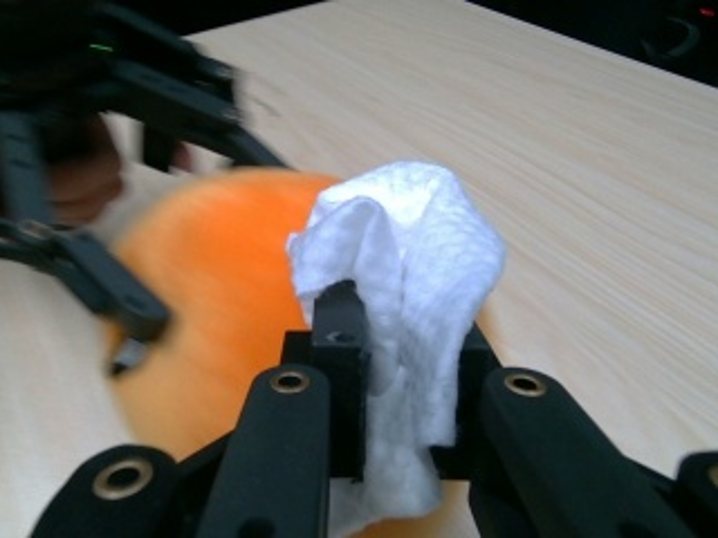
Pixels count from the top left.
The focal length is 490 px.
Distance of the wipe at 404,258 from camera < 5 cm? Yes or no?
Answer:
No
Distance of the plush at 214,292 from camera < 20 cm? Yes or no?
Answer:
Yes
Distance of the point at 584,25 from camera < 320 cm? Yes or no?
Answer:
Yes
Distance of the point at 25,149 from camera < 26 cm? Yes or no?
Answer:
Yes
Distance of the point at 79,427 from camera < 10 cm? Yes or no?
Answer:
No
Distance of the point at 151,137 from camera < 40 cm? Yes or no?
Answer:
Yes
